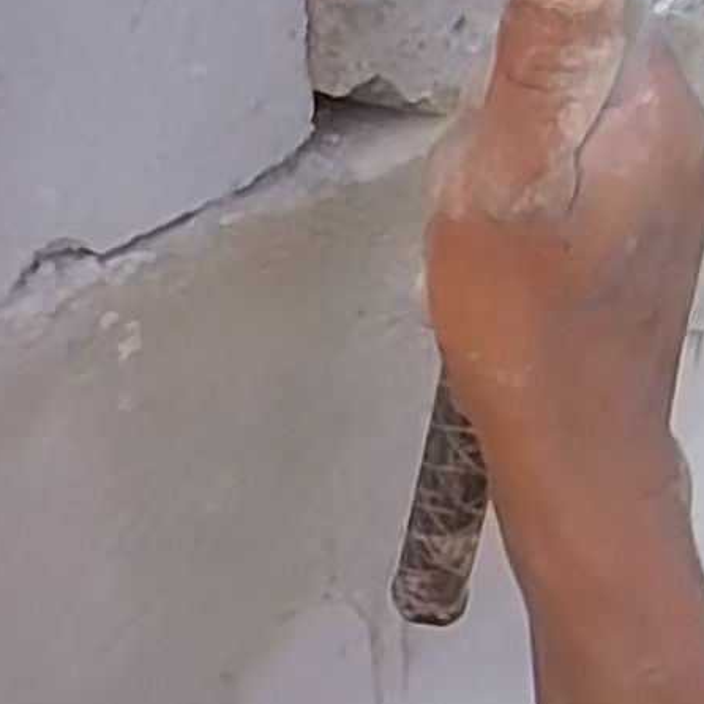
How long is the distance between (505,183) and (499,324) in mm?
29

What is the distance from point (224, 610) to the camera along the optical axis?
0.399m

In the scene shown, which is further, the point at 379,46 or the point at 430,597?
the point at 430,597

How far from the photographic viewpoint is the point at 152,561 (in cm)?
36.6

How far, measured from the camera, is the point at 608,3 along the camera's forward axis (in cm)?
23.0

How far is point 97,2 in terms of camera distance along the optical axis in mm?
262

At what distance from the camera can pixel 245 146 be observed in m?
0.314

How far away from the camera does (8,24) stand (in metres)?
0.250

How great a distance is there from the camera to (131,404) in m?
0.329

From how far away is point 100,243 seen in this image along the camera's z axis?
29.7 centimetres

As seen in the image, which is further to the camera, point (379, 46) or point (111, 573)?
point (111, 573)

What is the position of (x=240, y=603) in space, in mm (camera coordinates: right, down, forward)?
(-35, 79, 404)

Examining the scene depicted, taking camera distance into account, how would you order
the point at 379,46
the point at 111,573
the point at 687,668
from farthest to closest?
the point at 111,573 > the point at 379,46 > the point at 687,668

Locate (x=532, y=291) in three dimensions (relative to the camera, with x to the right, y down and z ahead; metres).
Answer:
(0.036, -0.012, 0.243)

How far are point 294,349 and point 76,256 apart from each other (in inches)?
3.42

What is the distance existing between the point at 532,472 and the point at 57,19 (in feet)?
0.458

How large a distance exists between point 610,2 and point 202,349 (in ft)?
0.511

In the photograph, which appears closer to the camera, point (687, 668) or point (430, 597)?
point (687, 668)

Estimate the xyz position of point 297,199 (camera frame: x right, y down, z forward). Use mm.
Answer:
(-15, -42, 334)

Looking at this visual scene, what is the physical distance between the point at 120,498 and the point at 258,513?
58 millimetres

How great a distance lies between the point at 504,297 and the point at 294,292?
0.383ft

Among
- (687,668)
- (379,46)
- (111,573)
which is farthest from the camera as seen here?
(111,573)

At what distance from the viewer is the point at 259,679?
43.3 centimetres
